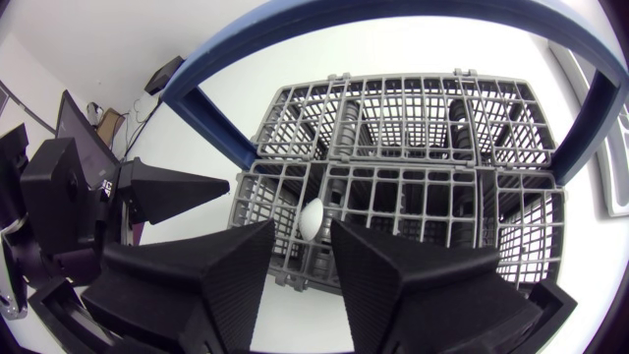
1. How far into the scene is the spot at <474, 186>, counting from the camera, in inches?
3.9
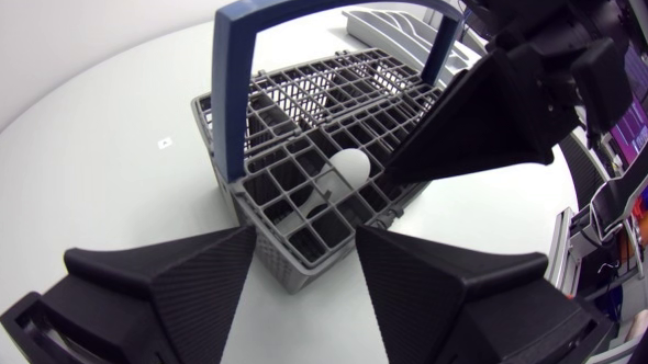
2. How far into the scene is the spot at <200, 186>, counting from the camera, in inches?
9.8
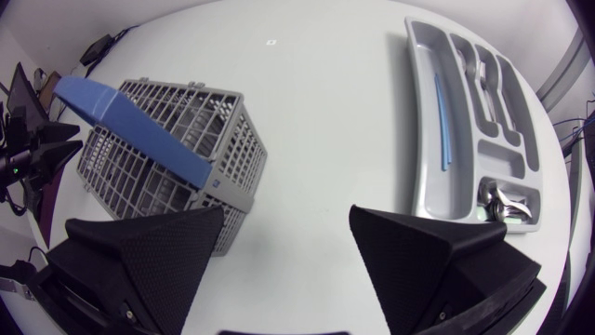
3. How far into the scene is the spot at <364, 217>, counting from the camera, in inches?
3.9
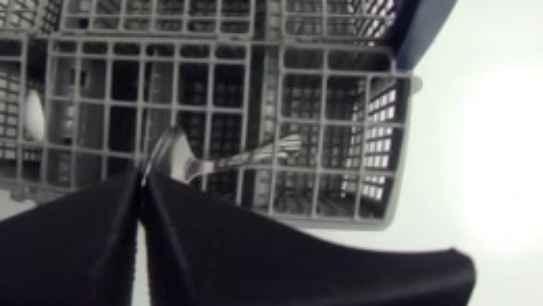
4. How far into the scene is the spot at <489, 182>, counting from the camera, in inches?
12.1
